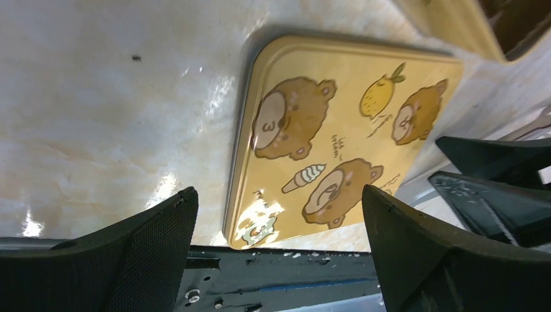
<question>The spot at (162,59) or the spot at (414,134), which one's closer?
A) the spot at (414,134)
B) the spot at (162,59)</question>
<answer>B)</answer>
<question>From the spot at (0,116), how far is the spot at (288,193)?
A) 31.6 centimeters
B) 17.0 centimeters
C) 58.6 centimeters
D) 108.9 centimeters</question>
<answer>B)</answer>
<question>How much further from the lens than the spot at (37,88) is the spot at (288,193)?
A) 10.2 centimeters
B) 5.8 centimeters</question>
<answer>A)</answer>
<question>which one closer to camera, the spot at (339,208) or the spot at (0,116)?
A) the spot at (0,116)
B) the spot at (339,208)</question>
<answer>A)</answer>
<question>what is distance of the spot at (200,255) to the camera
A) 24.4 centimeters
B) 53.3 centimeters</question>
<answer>A)</answer>
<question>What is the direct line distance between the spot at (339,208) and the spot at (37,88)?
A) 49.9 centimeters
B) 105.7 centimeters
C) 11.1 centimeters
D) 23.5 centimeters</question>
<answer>D)</answer>
